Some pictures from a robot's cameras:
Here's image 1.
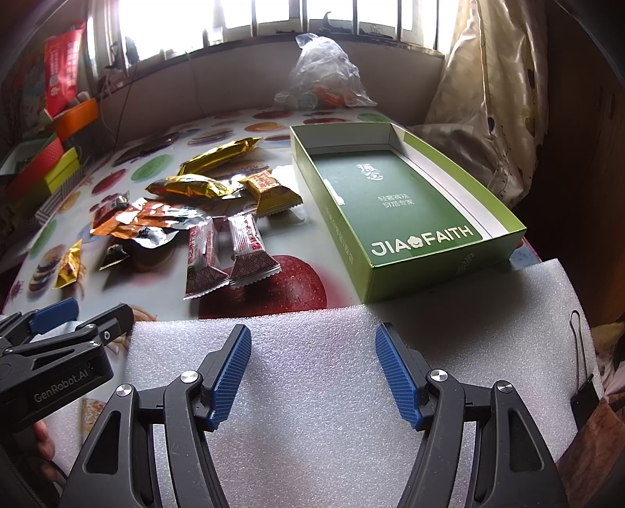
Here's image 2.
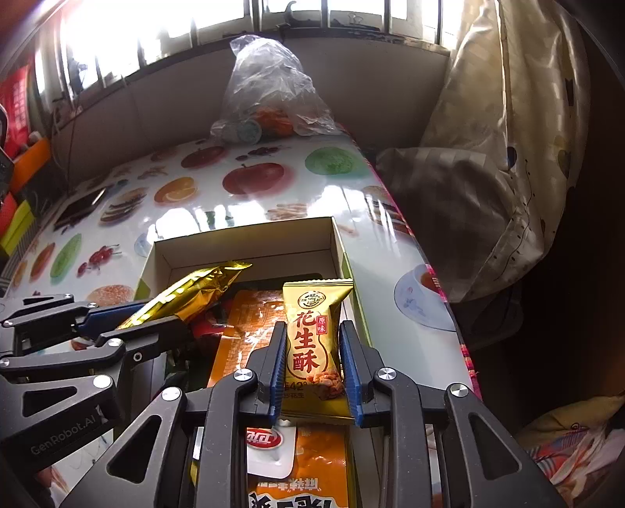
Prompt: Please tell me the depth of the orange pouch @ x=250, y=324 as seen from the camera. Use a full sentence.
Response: Along the camera's viewing axis, the orange pouch @ x=250, y=324 is 14.7 cm out.

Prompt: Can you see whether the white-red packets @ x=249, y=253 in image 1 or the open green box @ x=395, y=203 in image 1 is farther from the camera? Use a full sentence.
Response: Ranking the white-red packets @ x=249, y=253 in image 1 and the open green box @ x=395, y=203 in image 1 by depth, the farther comes out as the open green box.

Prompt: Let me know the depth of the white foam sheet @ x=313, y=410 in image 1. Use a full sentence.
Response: The picture puts the white foam sheet @ x=313, y=410 in image 1 at a depth of 10.0 cm.

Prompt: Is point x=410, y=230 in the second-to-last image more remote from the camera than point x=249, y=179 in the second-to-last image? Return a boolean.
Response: False

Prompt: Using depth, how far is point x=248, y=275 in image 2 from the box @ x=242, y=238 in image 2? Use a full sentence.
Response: The Euclidean distance from point x=248, y=275 in image 2 to the box @ x=242, y=238 in image 2 measures 2.9 cm.

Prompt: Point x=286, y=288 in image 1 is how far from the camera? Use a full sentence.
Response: Point x=286, y=288 in image 1 has a depth from the camera of 15.4 cm.

